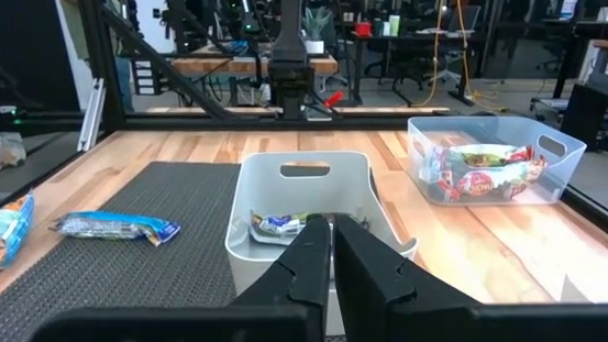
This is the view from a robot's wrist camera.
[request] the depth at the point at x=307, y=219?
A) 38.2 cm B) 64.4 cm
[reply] A
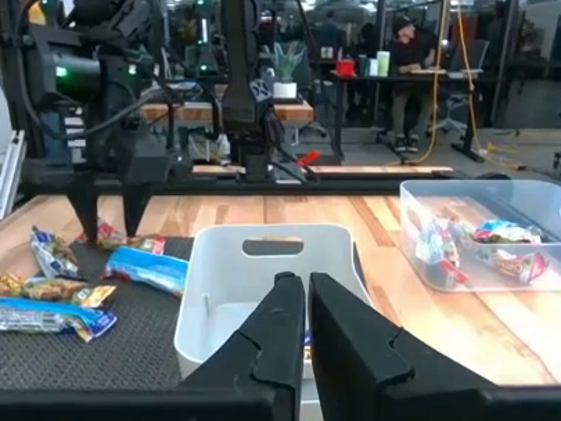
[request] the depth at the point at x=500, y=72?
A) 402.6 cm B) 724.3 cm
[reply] A
